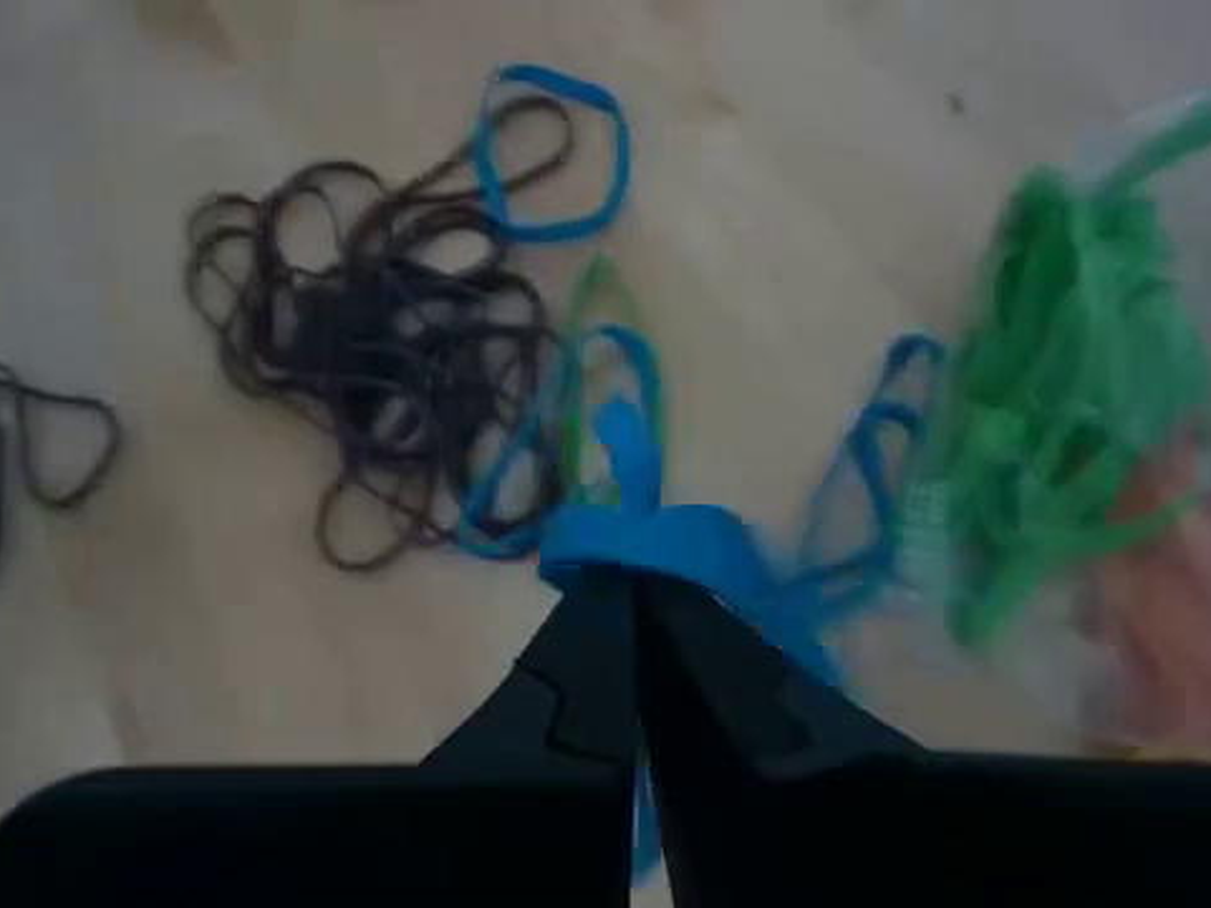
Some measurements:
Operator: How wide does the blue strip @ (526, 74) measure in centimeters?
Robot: 5.1 centimeters
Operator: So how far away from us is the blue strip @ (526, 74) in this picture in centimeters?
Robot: Approximately 27.7 centimeters.
